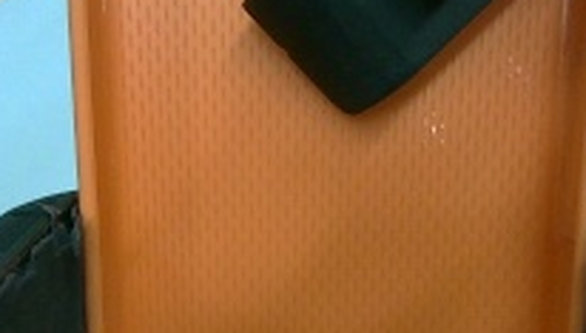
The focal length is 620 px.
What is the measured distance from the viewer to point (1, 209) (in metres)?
0.277

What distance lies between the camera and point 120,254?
0.096 meters

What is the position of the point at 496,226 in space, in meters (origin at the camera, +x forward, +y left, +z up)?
(0.095, -0.031, -0.009)

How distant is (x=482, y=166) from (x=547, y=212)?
1.2cm

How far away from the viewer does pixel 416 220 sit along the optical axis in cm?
9.6

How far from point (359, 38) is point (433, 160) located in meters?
0.022

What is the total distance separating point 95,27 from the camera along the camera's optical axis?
9.5 cm

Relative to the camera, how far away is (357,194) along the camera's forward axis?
0.096 m

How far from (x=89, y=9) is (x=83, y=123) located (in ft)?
0.056

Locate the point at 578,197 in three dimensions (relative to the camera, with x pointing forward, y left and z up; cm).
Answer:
(8.9, -4.1, -0.5)

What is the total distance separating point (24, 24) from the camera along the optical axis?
0.373 meters

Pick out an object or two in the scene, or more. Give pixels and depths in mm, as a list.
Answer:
- phone case (331,223): 96 mm

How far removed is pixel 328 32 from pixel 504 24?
27mm

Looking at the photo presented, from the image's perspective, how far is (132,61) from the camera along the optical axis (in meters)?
0.097

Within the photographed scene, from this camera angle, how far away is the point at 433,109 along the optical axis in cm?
9.6
